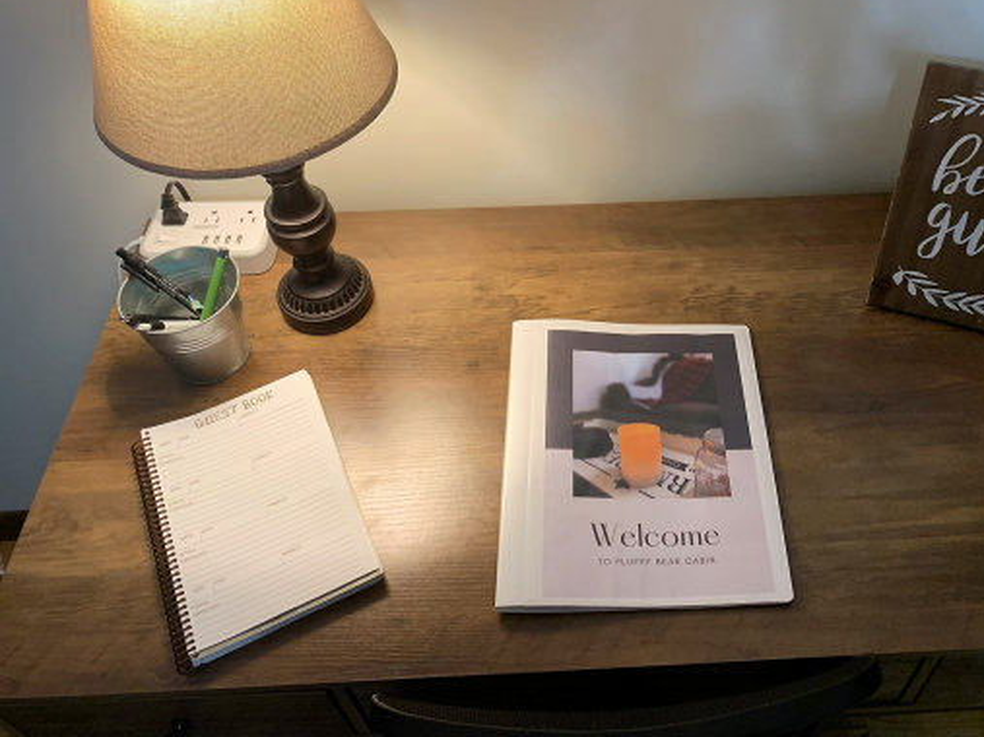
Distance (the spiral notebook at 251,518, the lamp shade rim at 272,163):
0.349 meters
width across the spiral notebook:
0.222 meters
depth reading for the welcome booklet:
1.100 meters
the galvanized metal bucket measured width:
0.112 meters
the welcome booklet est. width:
0.285 meters
